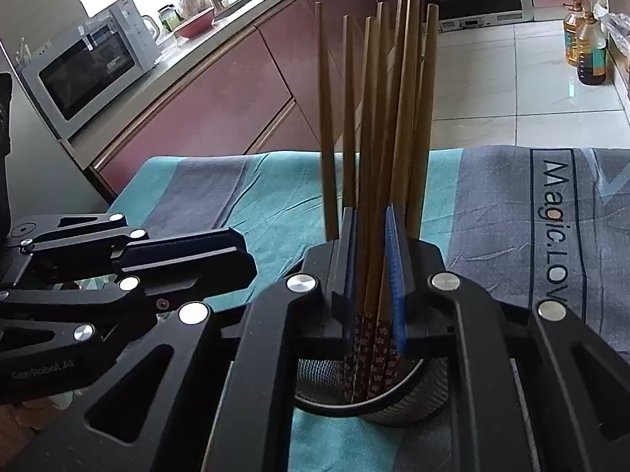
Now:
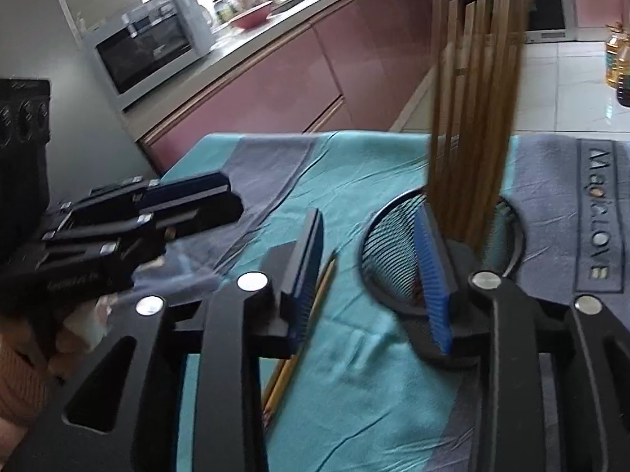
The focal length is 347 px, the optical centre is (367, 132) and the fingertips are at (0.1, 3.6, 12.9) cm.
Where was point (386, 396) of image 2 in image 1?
[326, 451]
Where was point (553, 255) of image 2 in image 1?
[501, 295]
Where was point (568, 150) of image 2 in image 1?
[520, 163]
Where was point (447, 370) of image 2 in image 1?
[386, 427]
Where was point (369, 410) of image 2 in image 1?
[310, 464]
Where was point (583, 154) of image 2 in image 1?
[537, 168]
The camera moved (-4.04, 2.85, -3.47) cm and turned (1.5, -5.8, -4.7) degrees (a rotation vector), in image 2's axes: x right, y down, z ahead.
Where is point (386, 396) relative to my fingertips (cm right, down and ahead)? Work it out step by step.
Same point in image 1: (326, 451)
Lens distortion: too large to triangulate
Depth ≈ 17.8 cm
Right of the camera ≈ 1.3 cm
Down from the camera ≈ 17.2 cm
From the fingertips = (right, down, depth) - fingertips = (1.3, 17.2, 17.8) - (0.1, 3.6, 12.9) = (1.2, 13.6, 4.9) cm
If I closed now, would that point be between the fingertips? no
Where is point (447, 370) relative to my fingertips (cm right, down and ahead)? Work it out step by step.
Same point in image 1: (386, 427)
Lens distortion: too large to triangulate
Depth ≈ 18.2 cm
Right of the camera ≈ 5.2 cm
Down from the camera ≈ 15.5 cm
From the fingertips = (right, down, depth) - fingertips = (5.2, 15.5, 18.2) - (0.1, 3.6, 12.9) = (5.1, 11.9, 5.3) cm
If I closed now, would that point be between the fingertips? no
